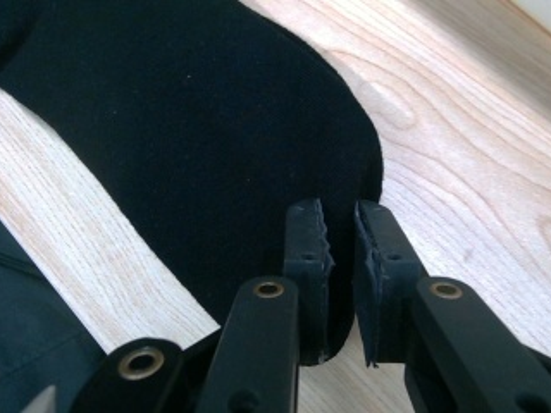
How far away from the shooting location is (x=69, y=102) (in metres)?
0.146

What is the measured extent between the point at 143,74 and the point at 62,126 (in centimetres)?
3.6

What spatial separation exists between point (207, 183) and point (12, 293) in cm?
14.7

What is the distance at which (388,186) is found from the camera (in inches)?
5.02

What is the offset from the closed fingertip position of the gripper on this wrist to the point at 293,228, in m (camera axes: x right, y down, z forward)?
(-0.013, -0.002, -0.026)

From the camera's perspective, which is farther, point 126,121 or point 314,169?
point 126,121

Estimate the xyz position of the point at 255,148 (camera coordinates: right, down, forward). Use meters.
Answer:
(-0.006, -0.019, 0.122)

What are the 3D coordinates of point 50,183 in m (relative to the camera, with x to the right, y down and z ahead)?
(-0.085, -0.009, 0.149)

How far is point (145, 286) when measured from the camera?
135 mm

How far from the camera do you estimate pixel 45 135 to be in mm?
152

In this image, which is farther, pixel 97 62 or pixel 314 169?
pixel 97 62

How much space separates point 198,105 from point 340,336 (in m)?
0.088

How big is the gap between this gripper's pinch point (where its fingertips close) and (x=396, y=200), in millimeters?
30

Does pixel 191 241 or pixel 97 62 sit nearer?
pixel 191 241

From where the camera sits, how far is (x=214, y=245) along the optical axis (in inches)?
4.66

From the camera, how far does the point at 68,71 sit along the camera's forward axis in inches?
5.85

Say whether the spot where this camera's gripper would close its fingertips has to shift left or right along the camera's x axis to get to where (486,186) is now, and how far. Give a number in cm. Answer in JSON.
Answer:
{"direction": "right", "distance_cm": 5.4}

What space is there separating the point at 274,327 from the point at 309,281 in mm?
15

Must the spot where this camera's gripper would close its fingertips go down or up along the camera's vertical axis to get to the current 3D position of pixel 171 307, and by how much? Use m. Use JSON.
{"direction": "down", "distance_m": 0.028}

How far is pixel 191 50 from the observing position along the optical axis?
13.6 cm

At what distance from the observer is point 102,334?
0.134 meters

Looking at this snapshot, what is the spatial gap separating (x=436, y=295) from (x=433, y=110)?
0.088 meters

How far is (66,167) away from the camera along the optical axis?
0.490 ft

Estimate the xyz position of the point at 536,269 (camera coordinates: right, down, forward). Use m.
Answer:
(0.084, 0.020, 0.114)

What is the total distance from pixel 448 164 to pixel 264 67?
2.82 inches
